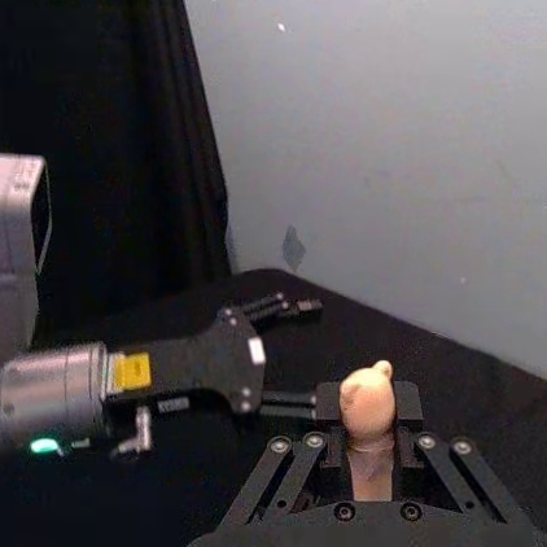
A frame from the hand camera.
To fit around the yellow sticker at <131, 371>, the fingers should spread 2.1 centimeters.
